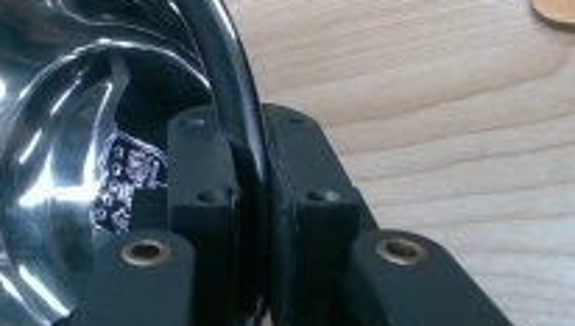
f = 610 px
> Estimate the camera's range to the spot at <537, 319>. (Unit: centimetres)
15.2 cm
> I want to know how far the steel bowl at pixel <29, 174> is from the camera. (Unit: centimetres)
15.3 cm
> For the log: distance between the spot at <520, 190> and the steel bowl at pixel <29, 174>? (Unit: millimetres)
128 mm
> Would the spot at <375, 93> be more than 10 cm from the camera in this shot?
Yes
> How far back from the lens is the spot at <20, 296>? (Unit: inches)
6.0 in
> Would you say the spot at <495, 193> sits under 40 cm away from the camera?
Yes
